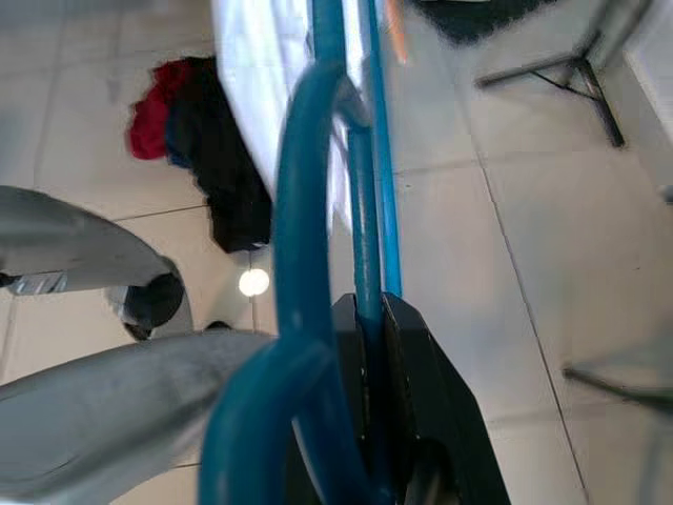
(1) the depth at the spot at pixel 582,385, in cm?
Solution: 79.3 cm
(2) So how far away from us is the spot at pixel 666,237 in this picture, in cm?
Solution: 85.7 cm
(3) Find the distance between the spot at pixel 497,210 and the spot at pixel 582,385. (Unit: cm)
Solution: 37.9 cm
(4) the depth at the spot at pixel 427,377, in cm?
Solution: 7.1 cm
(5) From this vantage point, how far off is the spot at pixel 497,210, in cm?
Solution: 92.4 cm
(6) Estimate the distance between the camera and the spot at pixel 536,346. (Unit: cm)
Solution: 81.7 cm
